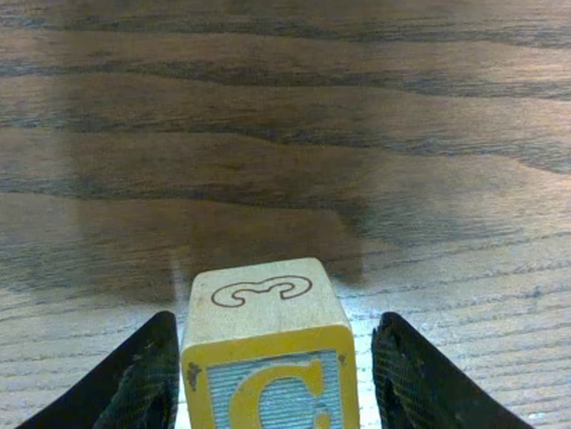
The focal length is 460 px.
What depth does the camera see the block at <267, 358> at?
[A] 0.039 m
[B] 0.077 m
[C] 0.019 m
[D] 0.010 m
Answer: B
